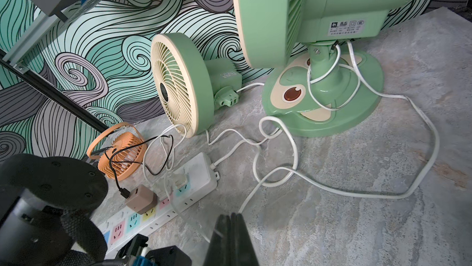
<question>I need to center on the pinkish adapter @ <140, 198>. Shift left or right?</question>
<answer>left</answer>
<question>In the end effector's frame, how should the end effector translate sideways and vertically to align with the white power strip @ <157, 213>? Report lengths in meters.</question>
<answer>left 0.139m, down 0.227m</answer>
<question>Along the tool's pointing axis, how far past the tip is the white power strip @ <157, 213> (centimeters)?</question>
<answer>about 17.9cm</answer>
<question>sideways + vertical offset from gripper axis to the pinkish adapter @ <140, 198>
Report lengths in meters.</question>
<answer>left 0.168m, down 0.194m</answer>
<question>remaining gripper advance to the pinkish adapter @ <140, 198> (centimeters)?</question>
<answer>about 18.4cm</answer>
